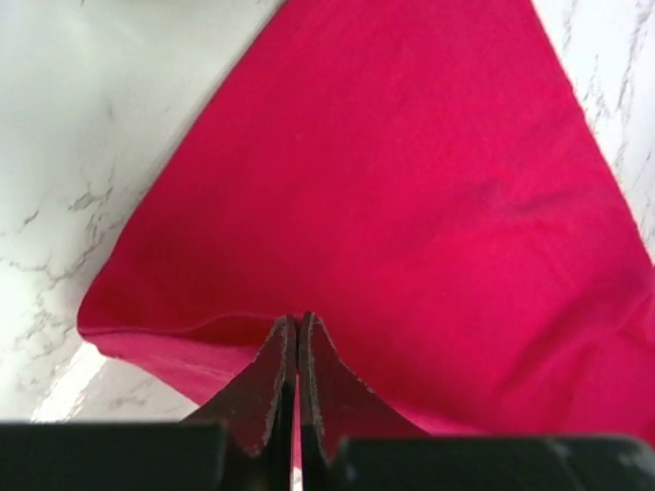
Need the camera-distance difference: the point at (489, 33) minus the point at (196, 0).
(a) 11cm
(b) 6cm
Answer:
(a) 11cm
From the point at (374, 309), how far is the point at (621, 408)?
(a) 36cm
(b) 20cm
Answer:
(a) 36cm
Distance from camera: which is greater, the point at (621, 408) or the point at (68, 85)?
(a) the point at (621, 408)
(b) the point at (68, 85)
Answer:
(a) the point at (621, 408)
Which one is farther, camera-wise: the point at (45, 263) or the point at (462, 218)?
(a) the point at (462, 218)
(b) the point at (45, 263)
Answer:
(a) the point at (462, 218)
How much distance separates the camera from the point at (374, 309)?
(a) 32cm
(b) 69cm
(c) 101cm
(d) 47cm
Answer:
(a) 32cm
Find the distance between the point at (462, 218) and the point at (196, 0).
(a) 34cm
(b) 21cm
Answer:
(b) 21cm
